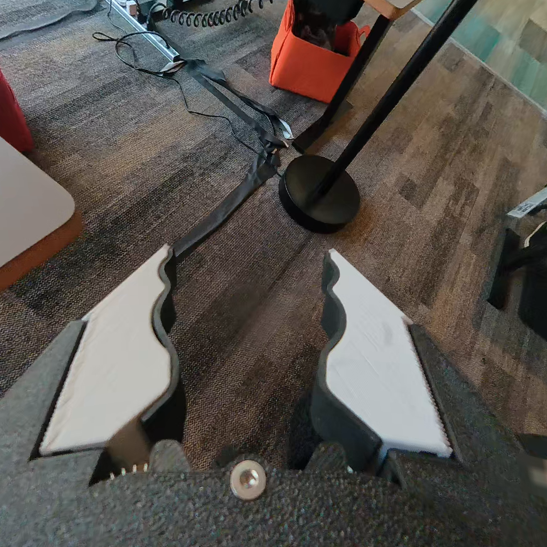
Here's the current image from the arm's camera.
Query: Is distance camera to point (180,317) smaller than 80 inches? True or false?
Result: true
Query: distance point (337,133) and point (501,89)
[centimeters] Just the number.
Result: 189.4
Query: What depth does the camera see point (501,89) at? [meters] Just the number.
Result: 2.676
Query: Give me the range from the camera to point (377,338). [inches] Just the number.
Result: 3.5
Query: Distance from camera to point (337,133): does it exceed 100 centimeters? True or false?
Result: true
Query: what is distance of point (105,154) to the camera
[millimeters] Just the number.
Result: 1169
